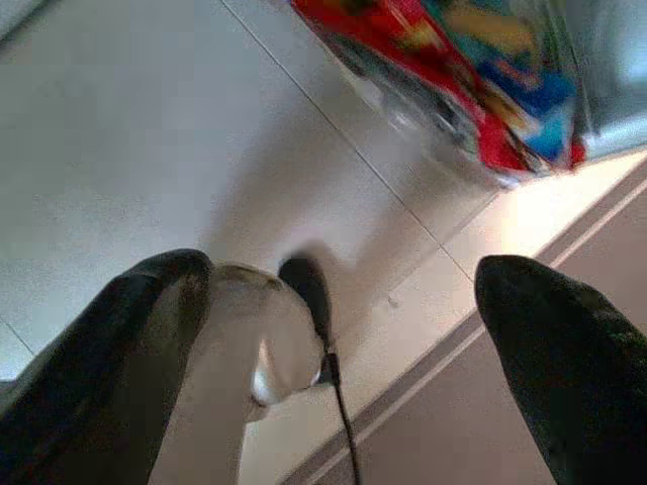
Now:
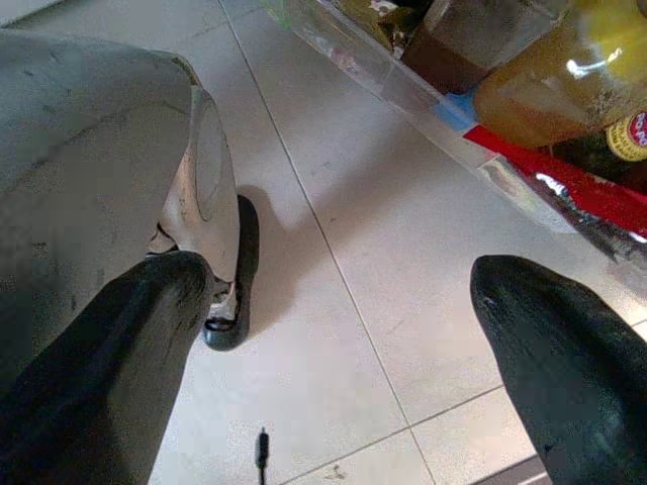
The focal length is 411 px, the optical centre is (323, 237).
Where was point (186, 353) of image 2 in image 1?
on the gripper
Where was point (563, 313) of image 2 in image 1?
on the gripper
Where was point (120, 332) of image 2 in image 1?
on the gripper
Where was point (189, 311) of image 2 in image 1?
on the gripper
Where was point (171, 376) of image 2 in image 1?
on the gripper
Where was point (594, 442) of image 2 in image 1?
on the gripper
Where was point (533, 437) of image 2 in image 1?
on the gripper
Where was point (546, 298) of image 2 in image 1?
on the gripper
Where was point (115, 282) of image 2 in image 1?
on the gripper
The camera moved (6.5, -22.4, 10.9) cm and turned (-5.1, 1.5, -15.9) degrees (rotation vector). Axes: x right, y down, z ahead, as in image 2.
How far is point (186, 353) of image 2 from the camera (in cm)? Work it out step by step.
In image 1: it moves with the camera, so can't triangulate
Estimated depth: about 9.2 cm
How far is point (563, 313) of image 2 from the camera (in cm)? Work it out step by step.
In image 1: it moves with the camera, so can't triangulate
Estimated depth: about 7.0 cm
